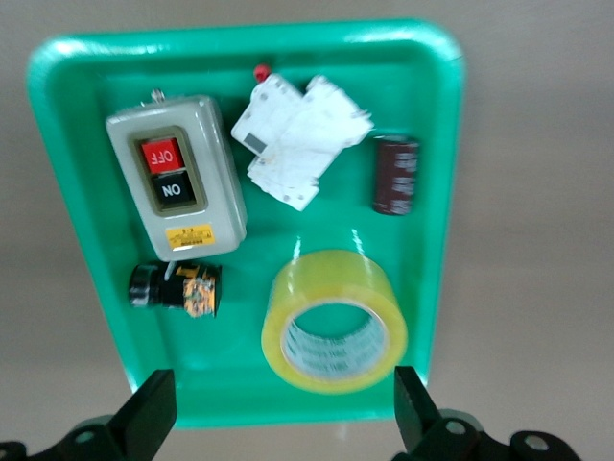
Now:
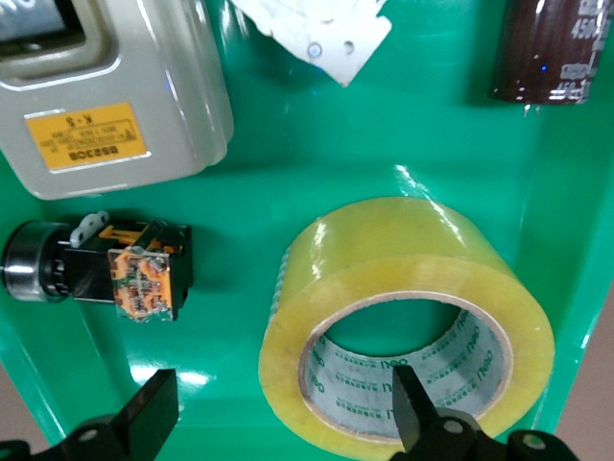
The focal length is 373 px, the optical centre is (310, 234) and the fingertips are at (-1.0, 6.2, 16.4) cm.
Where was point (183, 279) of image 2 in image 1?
[218, 295]
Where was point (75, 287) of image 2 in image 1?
[164, 300]
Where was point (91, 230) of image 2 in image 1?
[171, 270]
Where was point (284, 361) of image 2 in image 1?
[274, 336]
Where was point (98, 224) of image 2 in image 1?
[174, 266]
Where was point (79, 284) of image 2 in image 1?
[166, 298]
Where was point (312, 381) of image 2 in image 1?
[289, 348]
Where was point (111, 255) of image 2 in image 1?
[184, 284]
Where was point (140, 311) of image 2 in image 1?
[197, 313]
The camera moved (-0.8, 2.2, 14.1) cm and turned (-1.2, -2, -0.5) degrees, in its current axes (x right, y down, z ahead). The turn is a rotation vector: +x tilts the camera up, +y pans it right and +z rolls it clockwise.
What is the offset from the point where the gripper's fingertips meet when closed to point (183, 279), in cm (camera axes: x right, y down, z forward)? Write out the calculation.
Same point in image 1: (218, 295)
Lens distortion: small
Corrected for the turn = (218, 295) rotated by (1.2, 2, 0.5) degrees = (231, 286)
Shift in x = 231 - 183 = 48 px
Pixels from centre = 231 - 310 = -79 px
Depth = (focal length · move right - pixels from centre · move ahead) / shift = (373 · (-0.8) - (-79) · 14.1) / 48 = (-298.4 - (-1113.9)) / 48 = 815.5 / 48 = 17.0 cm
Right of the camera = (x - centre x) · depth / focal length = (183 - 310) · 17.0 / 373 = -5.8 cm
Down from the camera = (y - centre y) · depth / focal length = (279 - 234) · 17.0 / 373 = 2.1 cm
From the fingertips = (right, down, depth) - fingertips = (-5.8, 2.1, 17.0) - (-1.0, 6.2, 16.4) = (-4.8, -4.1, 0.6) cm
Between the fingers? no
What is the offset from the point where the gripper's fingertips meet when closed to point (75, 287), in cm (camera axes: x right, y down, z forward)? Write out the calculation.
Same point in image 1: (164, 300)
Lens distortion: small
Corrected for the turn = (164, 300) rotated by (1.2, 2, 0.5) degrees = (179, 290)
Shift in x = 179 - 75 = 104 px
Pixels from centre = 179 - 310 = -131 px
Depth = (focal length · move right - pixels from centre · move ahead) / shift = (373 · (-0.8) - (-131) · 14.1) / 104 = (-298.4 - (-1847.1)) / 104 = 1548.7 / 104 = 14.9 cm
Right of the camera = (x - centre x) · depth / focal length = (75 - 310) · 14.9 / 373 = -9.4 cm
Down from the camera = (y - centre y) · depth / focal length = (287 - 234) · 14.9 / 373 = 2.1 cm
From the fingertips = (right, down, depth) - fingertips = (-9.4, 2.1, 14.9) - (-1.0, 6.2, 16.4) = (-8.4, -4.1, -1.5) cm
Between the fingers? no
